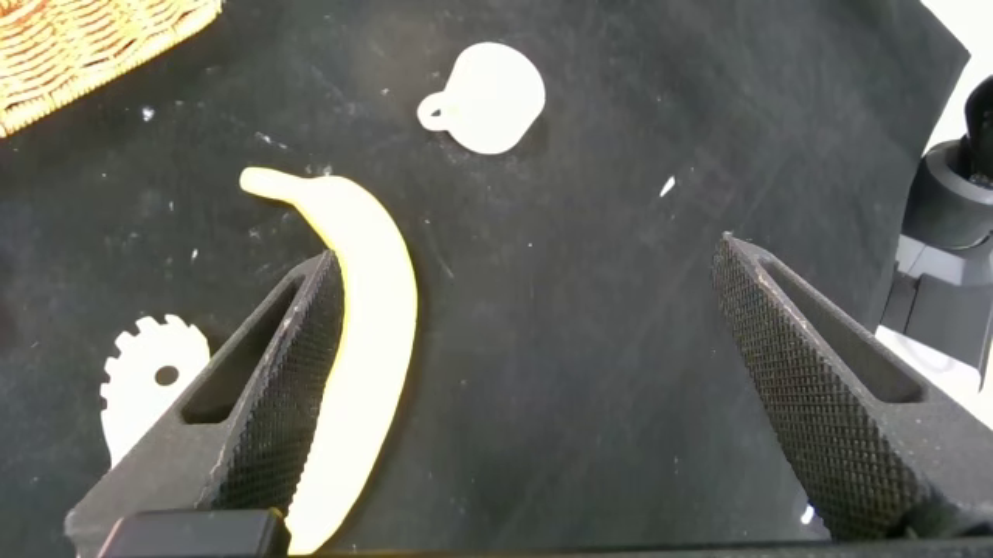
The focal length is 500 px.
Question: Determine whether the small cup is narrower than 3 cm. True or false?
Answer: false

